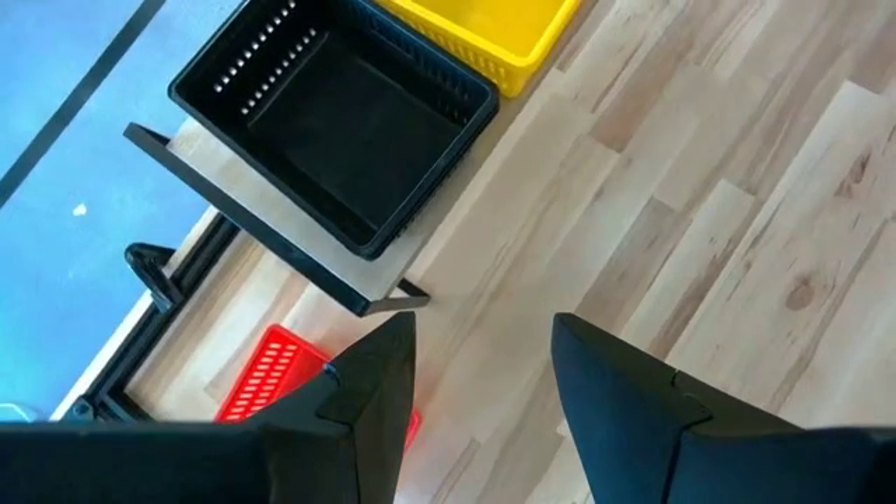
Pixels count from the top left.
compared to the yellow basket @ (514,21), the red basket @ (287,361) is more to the left in this shot.
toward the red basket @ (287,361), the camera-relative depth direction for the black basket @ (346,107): farther
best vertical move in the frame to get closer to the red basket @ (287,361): down
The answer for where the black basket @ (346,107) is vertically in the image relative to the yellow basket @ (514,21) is down.
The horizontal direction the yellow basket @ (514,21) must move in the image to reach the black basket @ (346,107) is left.
